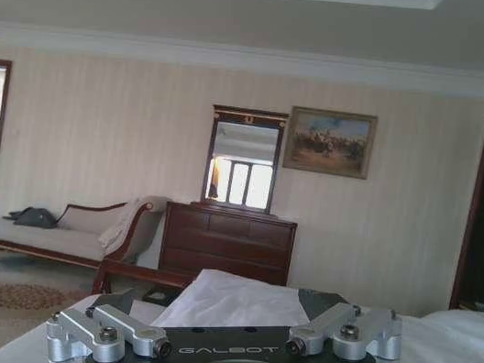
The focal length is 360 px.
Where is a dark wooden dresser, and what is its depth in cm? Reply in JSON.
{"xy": [244, 244], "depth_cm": 316.9}
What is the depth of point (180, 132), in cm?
370.3
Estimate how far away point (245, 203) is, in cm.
360.0
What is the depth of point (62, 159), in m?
3.900
